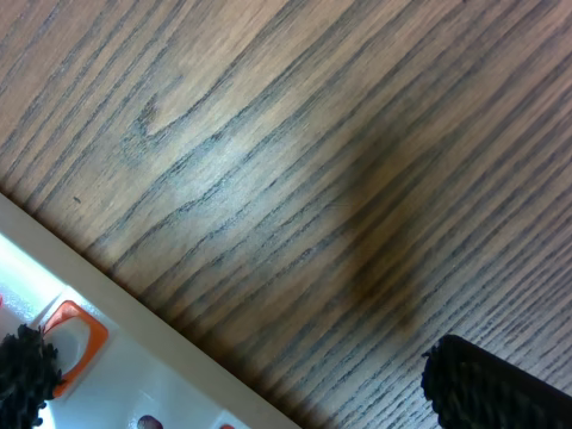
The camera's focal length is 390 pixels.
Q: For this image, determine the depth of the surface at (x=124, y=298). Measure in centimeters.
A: The surface at (x=124, y=298) sits about 11.2 centimeters away.
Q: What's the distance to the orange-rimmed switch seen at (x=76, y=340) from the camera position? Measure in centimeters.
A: Its depth is about 9.7 centimeters.
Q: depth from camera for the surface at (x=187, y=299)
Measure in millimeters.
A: Its depth is about 118 millimeters.
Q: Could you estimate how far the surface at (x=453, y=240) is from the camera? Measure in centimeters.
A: 11.3 centimeters.
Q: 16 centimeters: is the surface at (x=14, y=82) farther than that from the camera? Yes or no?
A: no
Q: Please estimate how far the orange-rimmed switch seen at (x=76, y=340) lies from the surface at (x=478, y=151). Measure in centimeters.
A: Straight line: 11.9 centimeters.
